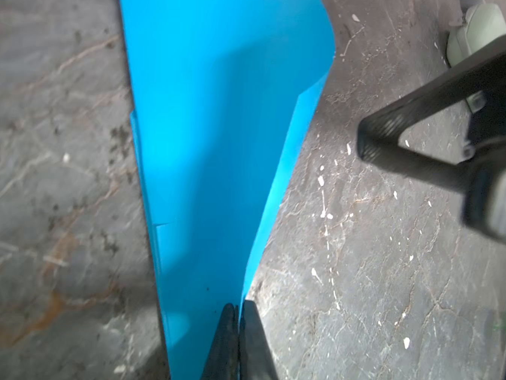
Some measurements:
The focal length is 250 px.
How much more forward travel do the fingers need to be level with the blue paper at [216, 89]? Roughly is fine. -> That'd be 0.05 m.
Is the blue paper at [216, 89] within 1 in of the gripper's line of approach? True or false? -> false
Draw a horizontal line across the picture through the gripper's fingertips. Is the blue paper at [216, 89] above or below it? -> In the picture, the blue paper at [216, 89] is above the gripper's fingertips.
